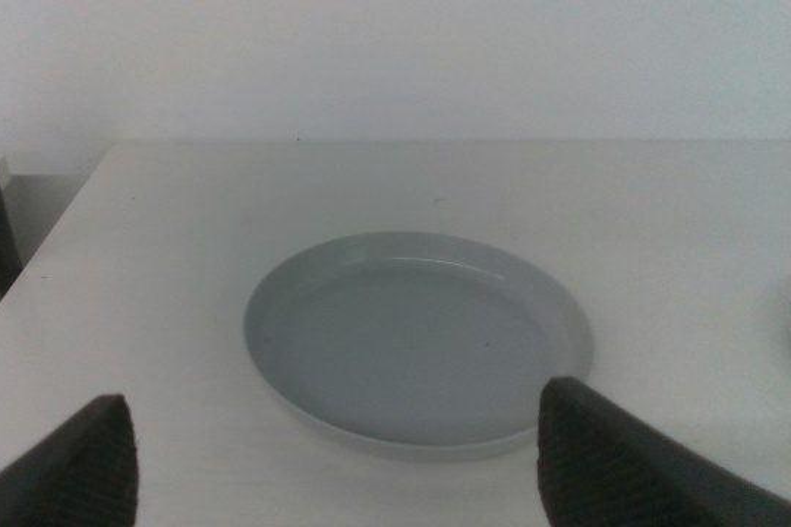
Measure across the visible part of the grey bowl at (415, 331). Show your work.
Actual span: about 18.5 cm
Edge pixels: (248, 346), (592, 346)
Span in the image = 592 - 248 = 344 px
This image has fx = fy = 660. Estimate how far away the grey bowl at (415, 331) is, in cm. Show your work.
Depth = focal length * actual span / span in the image = 660 * 18.5 / 344 = 35.5 cm
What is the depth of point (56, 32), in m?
0.588
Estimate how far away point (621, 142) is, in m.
0.634
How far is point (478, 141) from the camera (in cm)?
64.0
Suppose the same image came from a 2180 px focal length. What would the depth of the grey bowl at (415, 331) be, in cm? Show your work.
Depth = focal length * actual span / span in the image = 2180 * 18.5 / 344 = 117.2 cm
